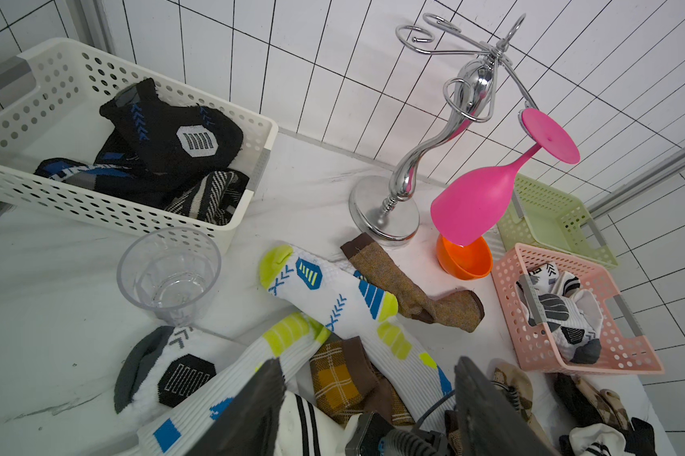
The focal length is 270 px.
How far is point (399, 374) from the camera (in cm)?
35.5
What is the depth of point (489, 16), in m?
0.442
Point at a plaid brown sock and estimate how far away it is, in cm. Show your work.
Pixel: (457, 310)
Opposite edges: (342, 251), (477, 325)
Size in the image = sqrt((477 - 342)**2 + (325 - 251)**2) = 154 px
Real size ~ 25.3 cm
Depth = focal length * real size / size in the image = 270 * 25.3 / 154 = 44.4 cm
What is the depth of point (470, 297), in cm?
48.2
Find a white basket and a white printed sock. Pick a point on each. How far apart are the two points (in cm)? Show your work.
White basket: at (51, 124), depth ~ 36.9 cm
White printed sock: at (354, 309), depth ~ 38.3 cm
Difference in the image plane ~ 47.6 cm
Depth difference = 38.3 - 36.9 = 1.4 cm
Distance = sqrt(difference in the image plane**2 + depth difference**2) = sqrt(47.6**2 + 1.4**2) = 47.6 cm
